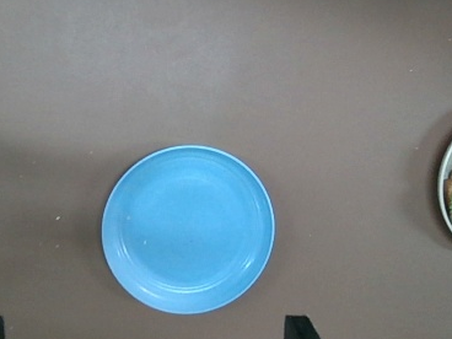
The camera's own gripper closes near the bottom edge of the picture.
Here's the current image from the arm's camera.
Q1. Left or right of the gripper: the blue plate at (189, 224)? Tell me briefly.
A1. right

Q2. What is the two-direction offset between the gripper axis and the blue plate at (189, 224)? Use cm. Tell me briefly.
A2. Shift 2.6 cm right and 6.4 cm down.

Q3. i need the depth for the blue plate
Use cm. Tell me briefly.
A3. That's 56.1 cm.

